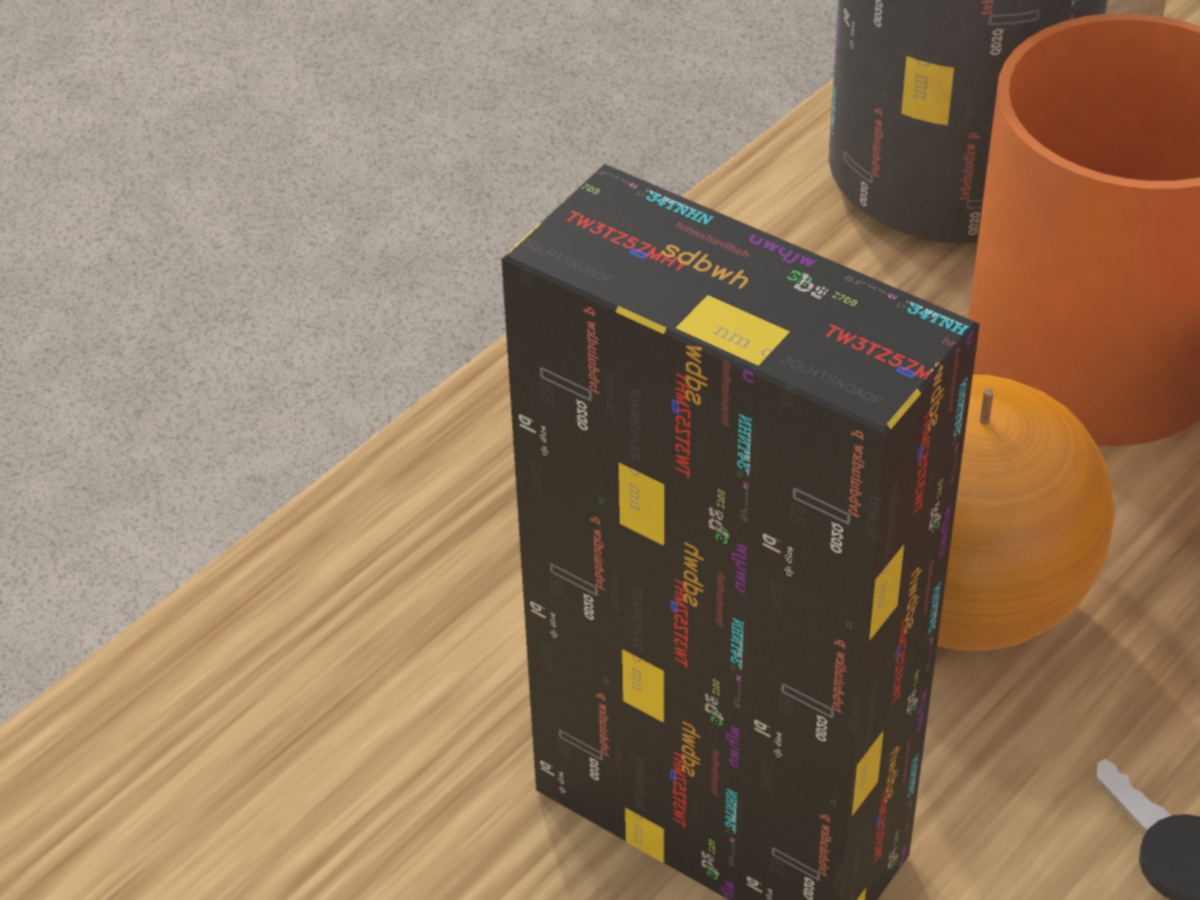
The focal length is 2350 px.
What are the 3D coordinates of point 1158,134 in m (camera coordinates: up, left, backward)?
(0.090, -0.160, -0.672)

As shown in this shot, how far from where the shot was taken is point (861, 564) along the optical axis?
1.478ft

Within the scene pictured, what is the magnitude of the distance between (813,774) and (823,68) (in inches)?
71.22

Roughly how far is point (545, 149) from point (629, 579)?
170.2cm

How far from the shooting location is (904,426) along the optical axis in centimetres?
43.0

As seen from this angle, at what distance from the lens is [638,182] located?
47.3 centimetres

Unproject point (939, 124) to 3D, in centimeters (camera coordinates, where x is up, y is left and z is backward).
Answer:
(9.5, -9.9, -68.8)

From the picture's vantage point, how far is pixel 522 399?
1.586 ft

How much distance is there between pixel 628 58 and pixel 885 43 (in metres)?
1.61

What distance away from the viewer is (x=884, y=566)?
17.92 inches

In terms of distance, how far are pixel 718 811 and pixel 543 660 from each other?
0.05 metres

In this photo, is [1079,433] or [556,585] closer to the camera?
[556,585]

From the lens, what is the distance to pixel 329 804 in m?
0.58

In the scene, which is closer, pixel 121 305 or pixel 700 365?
pixel 700 365

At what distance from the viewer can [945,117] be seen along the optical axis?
0.69 metres

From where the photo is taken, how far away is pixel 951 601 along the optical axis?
1.890 feet

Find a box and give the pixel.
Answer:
[730, 537]

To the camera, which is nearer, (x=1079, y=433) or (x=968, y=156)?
(x=1079, y=433)
